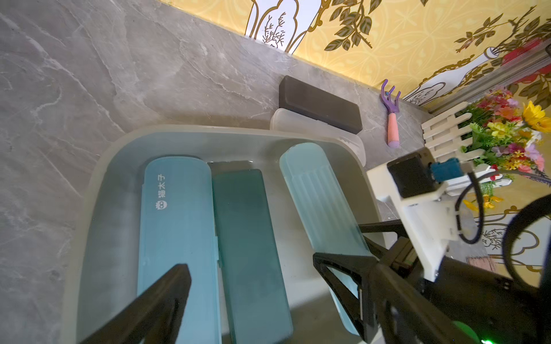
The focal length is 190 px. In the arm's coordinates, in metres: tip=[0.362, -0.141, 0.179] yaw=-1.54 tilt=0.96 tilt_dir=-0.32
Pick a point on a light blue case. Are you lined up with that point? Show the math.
Light blue case: pixel (176, 228)
Going straight down, the gripper lands at: (219, 264)
Offset right in the image: about -0.051 m
Offset up in the image: about 0.036 m
Image right, in the arm's axes = (cos(yaw), sin(yaw)) = (cos(-1.54), sin(-1.54)) = (0.031, -1.000)
Image up, in the arm's axes = (-sin(yaw), cos(yaw)) = (1.000, 0.031)
Move = offset right * image right + offset up * image up = -0.051 * (0.031, -1.000) + 0.036 * (1.000, 0.031) = (0.034, 0.052) m
Target = tip + move = (0.362, -0.141) + (0.034, 0.052) = (0.396, -0.089) m
Length of the move = sqrt(0.034^2 + 0.052^2) = 0.062 m
Lined up (within 0.02 m)? 0.062 >= 0.02, so no
